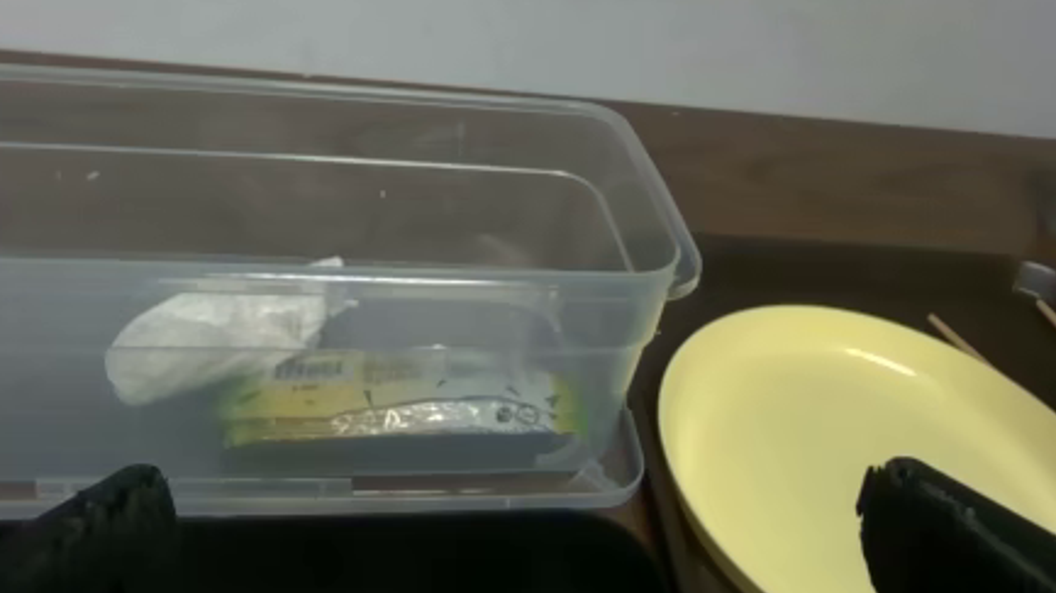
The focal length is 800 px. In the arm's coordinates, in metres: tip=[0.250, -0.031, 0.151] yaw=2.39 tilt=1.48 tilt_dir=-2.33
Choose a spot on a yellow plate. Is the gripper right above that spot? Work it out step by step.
Yellow plate: pixel (810, 391)
Where the gripper would land: below the picture
Error right in the picture ≈ 0.158 m
Error up in the picture ≈ 0.203 m
Picture right, in the arm's axes = (cos(yaw), sin(yaw)) = (cos(2.39), sin(2.39)) = (-0.731, 0.683)
Picture up, in the arm's axes = (-sin(yaw), cos(yaw)) = (-0.683, -0.731)
Move = error right × picture right + error up × picture up = 0.158 × (-0.731, 0.683) + 0.203 × (-0.683, -0.731) = (-0.254, -0.040) m
New position = tip + move = (0.250, -0.031) + (-0.254, -0.040) = (-0.004, -0.071) m
Length of the move = √((-0.254)² + (-0.040)²) = 0.257 m
Lined up (within 0.02 m)? 0.257 ≥ 0.02, so no
